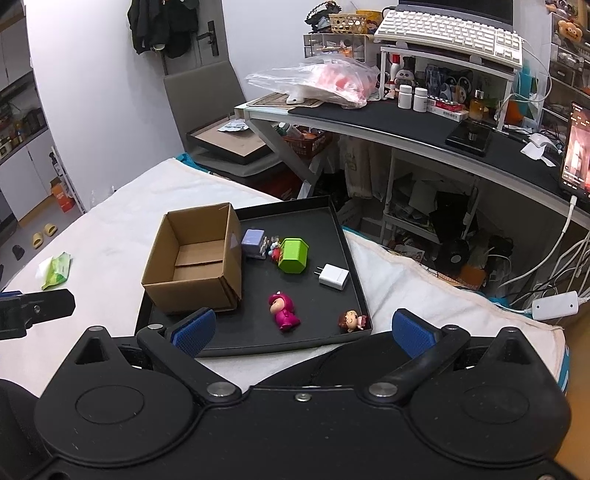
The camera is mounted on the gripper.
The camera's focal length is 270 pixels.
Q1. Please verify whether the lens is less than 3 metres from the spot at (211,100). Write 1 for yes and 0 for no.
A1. 1

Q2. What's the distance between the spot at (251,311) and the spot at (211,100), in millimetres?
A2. approximately 1011 millimetres

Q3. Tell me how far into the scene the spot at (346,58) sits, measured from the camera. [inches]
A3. approximately 21.9 inches

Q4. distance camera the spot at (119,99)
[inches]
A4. approximately 51.1 inches

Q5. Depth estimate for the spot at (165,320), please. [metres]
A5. approximately 0.442 metres

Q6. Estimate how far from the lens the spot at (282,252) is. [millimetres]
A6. approximately 496 millimetres

